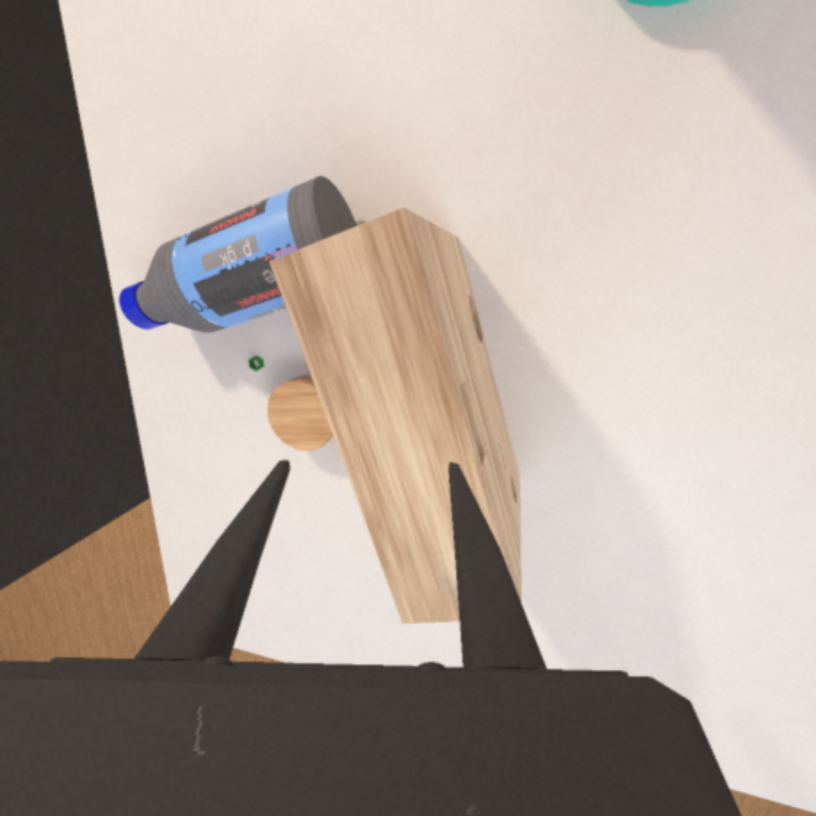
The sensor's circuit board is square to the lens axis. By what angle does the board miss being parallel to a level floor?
23 deg
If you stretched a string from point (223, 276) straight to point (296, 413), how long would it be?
99 mm
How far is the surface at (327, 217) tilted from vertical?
0 deg
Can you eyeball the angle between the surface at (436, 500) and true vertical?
90 deg
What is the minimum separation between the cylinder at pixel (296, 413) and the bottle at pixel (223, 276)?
45 mm
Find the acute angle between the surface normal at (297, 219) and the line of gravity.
15 deg
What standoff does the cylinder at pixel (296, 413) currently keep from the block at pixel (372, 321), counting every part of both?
55 mm
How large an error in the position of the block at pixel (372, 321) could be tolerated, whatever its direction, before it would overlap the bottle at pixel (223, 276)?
6 mm
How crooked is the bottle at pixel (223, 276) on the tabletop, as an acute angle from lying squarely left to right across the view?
17 deg
